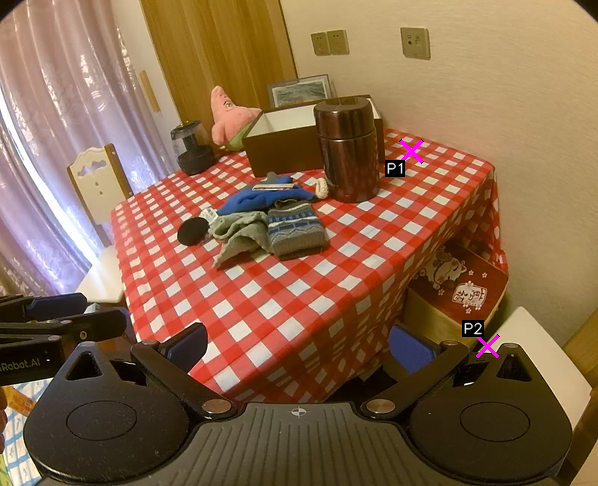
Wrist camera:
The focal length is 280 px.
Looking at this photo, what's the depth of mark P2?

Approximately 561mm.

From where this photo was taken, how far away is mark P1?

Approximately 662mm.

